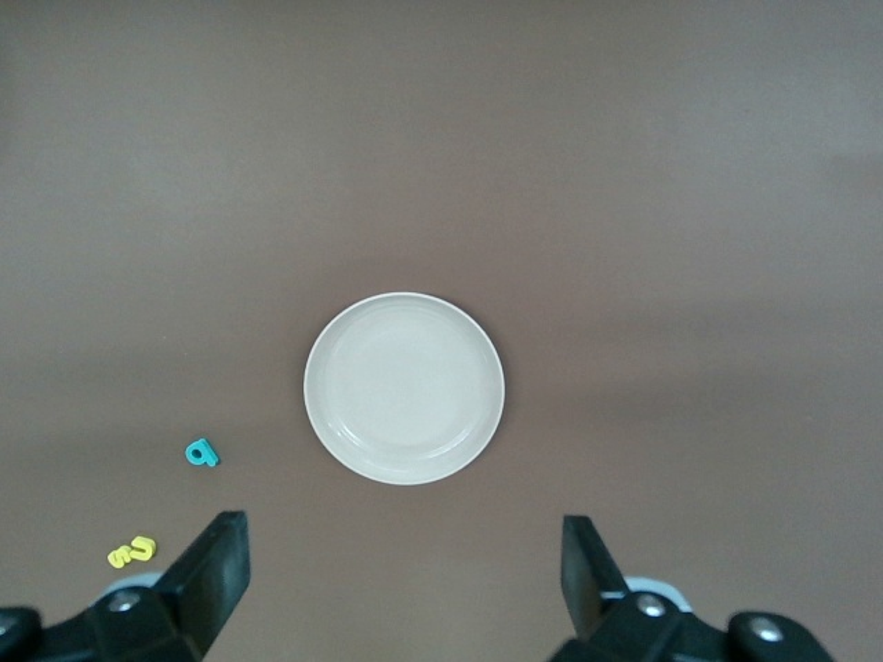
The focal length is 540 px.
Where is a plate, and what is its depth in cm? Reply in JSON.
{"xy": [403, 379], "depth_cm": 54.7}
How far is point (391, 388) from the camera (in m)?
0.55
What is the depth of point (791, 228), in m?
0.51
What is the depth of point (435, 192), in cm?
51.4
